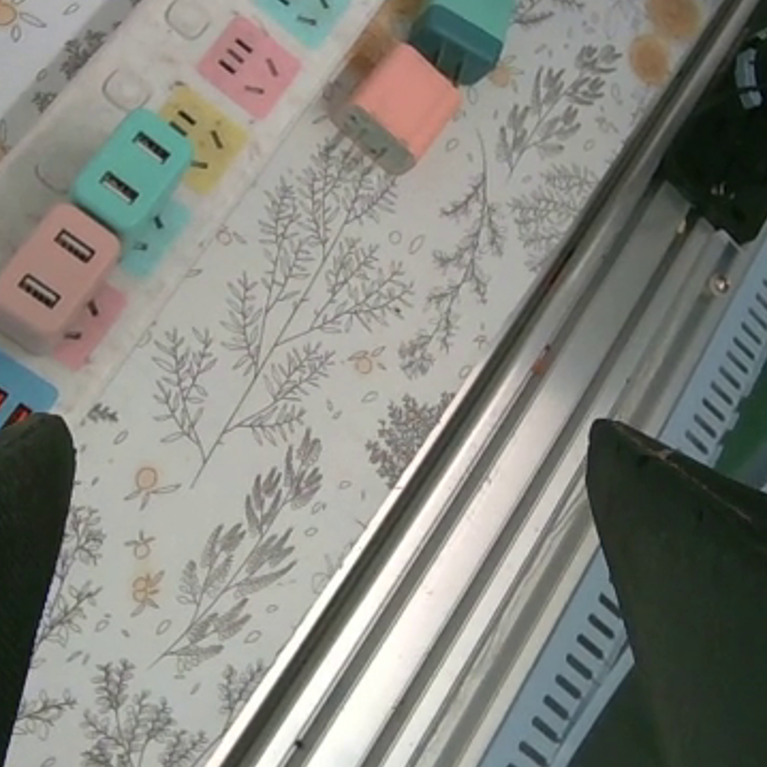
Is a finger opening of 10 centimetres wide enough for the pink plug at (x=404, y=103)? yes
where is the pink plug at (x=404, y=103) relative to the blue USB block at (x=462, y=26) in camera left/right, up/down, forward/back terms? left by 2.9 centimetres / down by 4.1 centimetres / back by 1.9 centimetres
